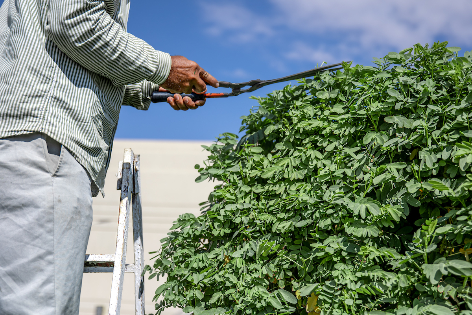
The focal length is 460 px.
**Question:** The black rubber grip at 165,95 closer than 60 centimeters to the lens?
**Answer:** No

